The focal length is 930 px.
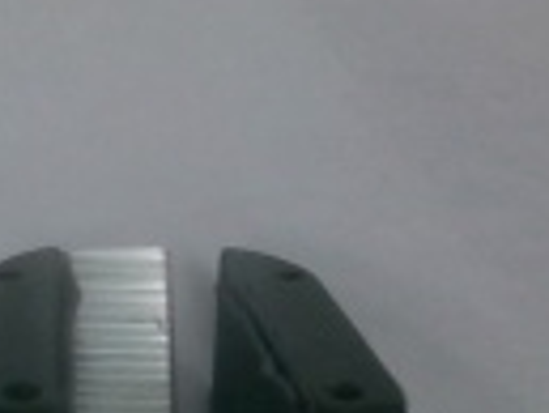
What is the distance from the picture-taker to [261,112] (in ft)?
0.401

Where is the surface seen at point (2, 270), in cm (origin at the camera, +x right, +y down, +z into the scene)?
(-2.7, 0.6, 8.8)

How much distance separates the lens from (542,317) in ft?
0.395

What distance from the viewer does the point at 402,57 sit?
12.7cm

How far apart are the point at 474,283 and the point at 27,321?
61 mm

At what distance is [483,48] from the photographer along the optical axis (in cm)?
12.9

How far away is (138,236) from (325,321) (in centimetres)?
3.8

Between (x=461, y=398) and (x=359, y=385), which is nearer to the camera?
(x=359, y=385)

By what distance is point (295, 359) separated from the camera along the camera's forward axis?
7.7 cm

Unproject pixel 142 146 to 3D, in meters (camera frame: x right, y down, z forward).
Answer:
(-0.017, -0.008, 0.118)

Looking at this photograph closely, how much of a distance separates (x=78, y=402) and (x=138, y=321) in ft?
0.033

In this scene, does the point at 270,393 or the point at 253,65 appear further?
the point at 253,65

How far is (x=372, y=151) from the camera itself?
0.123 meters

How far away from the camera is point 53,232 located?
0.373 feet

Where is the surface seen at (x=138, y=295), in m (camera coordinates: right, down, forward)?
(-0.014, 0.009, 0.092)

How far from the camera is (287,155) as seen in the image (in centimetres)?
12.1

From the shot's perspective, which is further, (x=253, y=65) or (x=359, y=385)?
(x=253, y=65)

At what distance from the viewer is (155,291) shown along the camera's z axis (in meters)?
0.093

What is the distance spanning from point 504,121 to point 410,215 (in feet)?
0.057

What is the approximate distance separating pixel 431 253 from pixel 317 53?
0.029m
